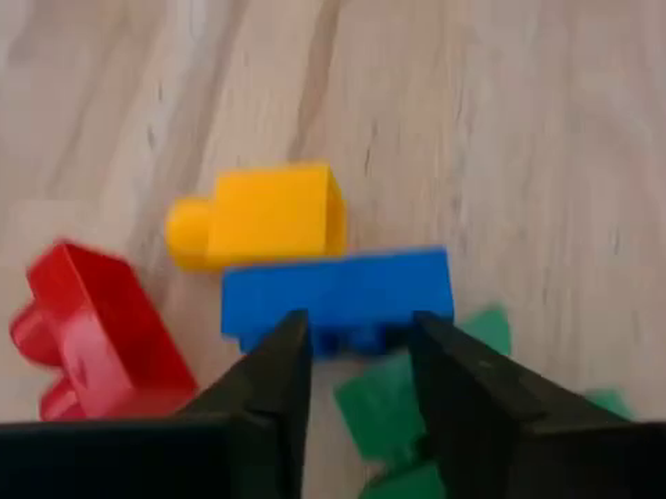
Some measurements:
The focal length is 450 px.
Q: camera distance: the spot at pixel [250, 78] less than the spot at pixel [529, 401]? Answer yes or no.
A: No
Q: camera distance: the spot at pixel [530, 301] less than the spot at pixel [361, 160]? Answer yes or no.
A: Yes
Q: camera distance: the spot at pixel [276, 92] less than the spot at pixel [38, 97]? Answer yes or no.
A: Yes
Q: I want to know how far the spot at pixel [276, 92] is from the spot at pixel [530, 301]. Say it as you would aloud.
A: One hundred twenty-nine millimetres
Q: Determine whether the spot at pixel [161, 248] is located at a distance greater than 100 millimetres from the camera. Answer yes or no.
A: Yes
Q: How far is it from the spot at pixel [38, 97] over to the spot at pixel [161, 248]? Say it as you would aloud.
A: One hundred twenty-three millimetres
